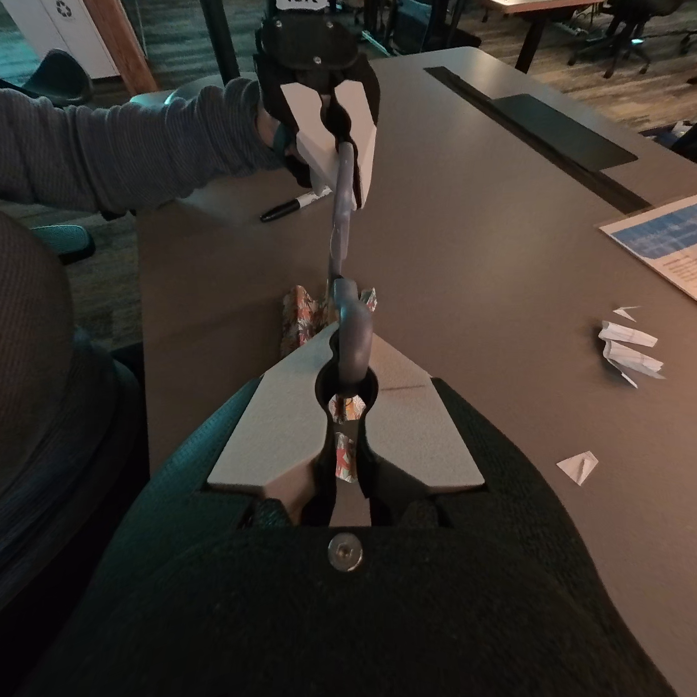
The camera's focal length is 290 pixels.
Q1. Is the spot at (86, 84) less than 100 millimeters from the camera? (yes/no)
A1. No.

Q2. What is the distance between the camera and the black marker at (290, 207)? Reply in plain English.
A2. In camera coordinates, the black marker at (290, 207) has a depth of 357 millimeters.

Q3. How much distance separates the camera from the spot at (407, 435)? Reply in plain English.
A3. From where the picture was taken, the spot at (407, 435) is about 76 millimeters away.

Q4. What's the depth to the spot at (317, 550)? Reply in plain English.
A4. The distance from the camera to the spot at (317, 550) is 50 millimeters.

